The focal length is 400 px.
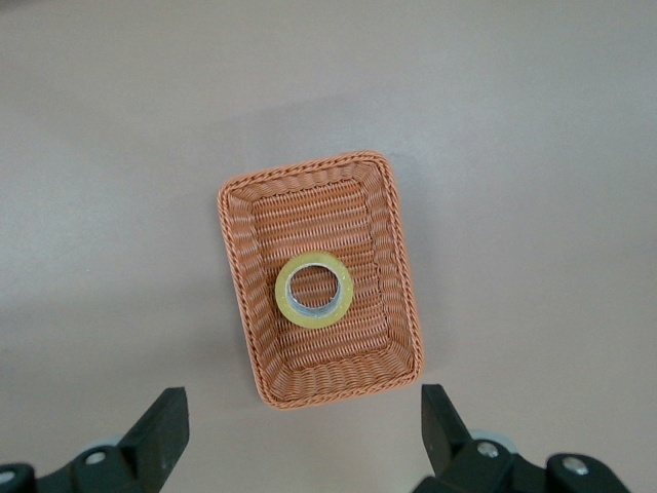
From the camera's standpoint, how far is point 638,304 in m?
0.62

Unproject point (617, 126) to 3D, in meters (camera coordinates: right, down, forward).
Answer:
(0.433, -0.183, 0.595)

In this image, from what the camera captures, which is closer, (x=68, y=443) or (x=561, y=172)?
(x=561, y=172)

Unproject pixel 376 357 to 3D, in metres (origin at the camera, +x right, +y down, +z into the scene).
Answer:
(0.071, 0.172, 0.623)

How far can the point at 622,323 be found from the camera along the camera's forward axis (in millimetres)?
629

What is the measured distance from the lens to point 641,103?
591 millimetres

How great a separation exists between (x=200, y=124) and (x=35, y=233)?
309mm

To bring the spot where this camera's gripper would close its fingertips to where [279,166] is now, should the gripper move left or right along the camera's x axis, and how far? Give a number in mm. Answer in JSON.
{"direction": "left", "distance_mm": 61}

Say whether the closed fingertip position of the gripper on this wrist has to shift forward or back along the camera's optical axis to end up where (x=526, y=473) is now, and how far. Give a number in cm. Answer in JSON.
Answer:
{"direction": "back", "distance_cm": 6.4}

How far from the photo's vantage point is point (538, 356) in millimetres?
634

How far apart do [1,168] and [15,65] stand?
6.08 inches

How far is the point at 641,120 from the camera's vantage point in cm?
59.4

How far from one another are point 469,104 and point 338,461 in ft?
1.98

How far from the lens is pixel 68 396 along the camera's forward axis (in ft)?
2.09

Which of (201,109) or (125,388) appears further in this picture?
(125,388)

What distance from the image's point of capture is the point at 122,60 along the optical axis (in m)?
0.58

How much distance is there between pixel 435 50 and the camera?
0.58 m

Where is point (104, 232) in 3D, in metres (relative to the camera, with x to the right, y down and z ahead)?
(-0.350, -0.024, 0.609)

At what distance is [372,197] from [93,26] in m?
0.48

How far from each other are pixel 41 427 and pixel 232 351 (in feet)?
1.11

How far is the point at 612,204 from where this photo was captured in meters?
0.61

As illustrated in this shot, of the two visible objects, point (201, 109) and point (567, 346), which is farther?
point (567, 346)

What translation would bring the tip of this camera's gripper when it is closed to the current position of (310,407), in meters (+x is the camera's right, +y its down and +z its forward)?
(-0.022, 0.197, 0.476)

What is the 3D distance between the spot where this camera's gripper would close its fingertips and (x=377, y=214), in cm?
43.8

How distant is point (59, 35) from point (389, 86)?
491mm
